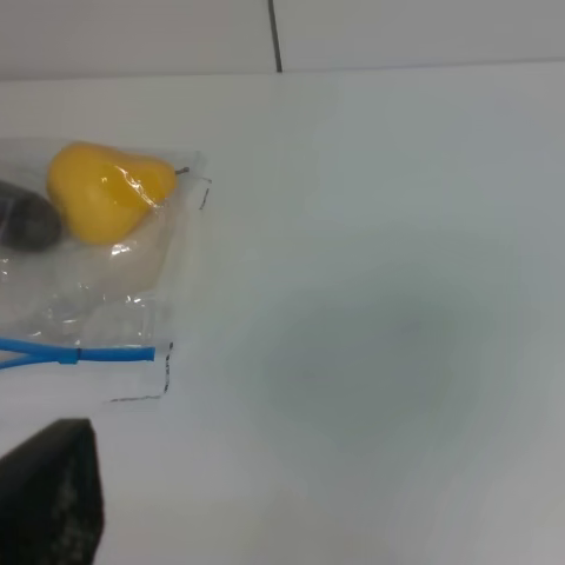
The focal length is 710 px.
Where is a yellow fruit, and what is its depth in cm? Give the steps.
Location: (104, 188)
Edges: (97, 244), (118, 151)
Size in pixels = sqrt((118 - 97)^2 + (244 - 151)^2) = 95 px
Real size ≈ 6.8 cm
Depth = focal length * real size / size in pixels = 710 * 6.8 / 95 = 50.8 cm
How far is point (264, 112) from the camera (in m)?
0.668
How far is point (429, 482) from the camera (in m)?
0.403
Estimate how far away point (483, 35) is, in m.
0.679
